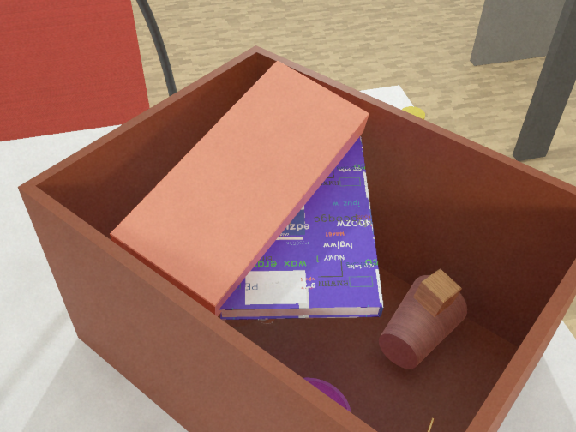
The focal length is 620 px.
Question: Depth-wise, the cup at 418,328 or the spot at 183,261: which comes first?
(a) the spot at 183,261 (b) the cup at 418,328
Answer: a

Question: how far is the cup at 418,328 from the cube at 437,292 in real life
(a) 0.125 meters (b) 0.216 meters (c) 0.042 meters (d) 0.072 meters
Answer: c

Question: I'm checking: the cube at 437,292 further than 1.1 meters from the camera?
(a) Yes (b) No
Answer: b

Question: Could you estimate how far the box at 241,185 is from the camera?
(a) 0.534 meters (b) 0.319 meters
Answer: a

Question: Kindly provide the distance between the box at 241,185 and the spot at 314,369.
(a) 0.225 meters (b) 0.135 meters
Answer: a

Question: Is the distance from the camera to the spot at 69,134 greater than the distance to the spot at 314,369?
(a) Yes (b) No
Answer: a

Question: Which sits closer to the camera, the spot at 33,276 or the spot at 519,403, in this frame?
(a) the spot at 33,276 (b) the spot at 519,403
Answer: b

